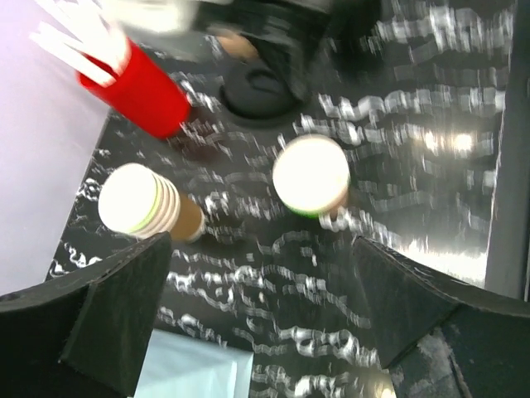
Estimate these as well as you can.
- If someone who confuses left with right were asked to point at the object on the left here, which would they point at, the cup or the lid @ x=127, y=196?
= the cup
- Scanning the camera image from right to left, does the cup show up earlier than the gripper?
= yes
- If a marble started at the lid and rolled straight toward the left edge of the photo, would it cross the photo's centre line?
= no
